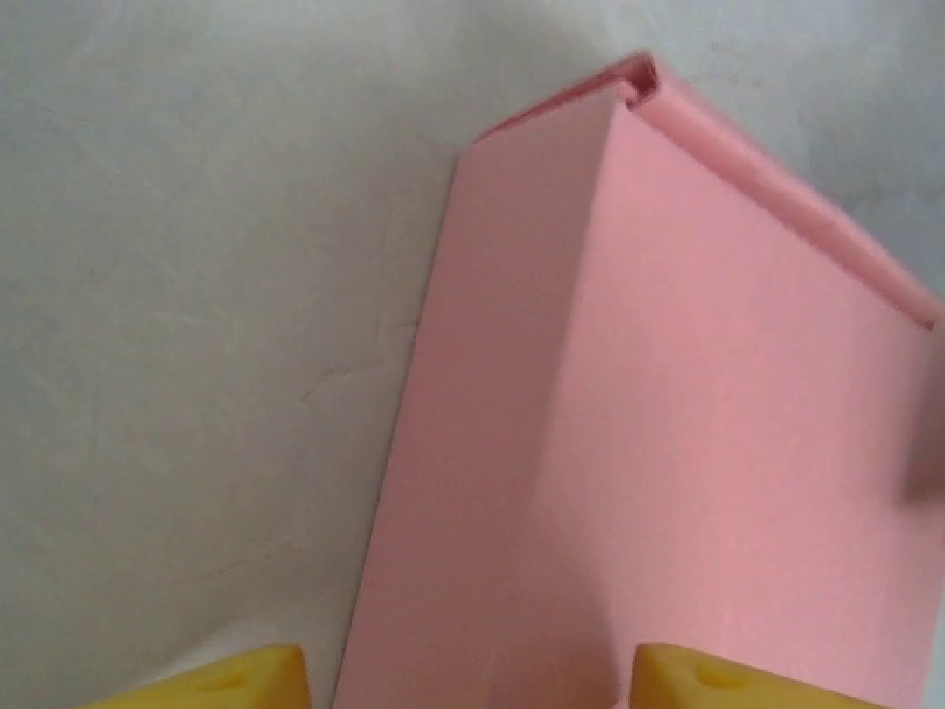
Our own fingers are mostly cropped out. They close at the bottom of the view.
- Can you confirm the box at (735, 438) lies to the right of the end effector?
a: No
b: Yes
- b
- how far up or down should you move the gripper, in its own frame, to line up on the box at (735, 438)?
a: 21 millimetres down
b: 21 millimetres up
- b
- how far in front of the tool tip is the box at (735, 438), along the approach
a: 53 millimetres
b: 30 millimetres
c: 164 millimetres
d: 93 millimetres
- b
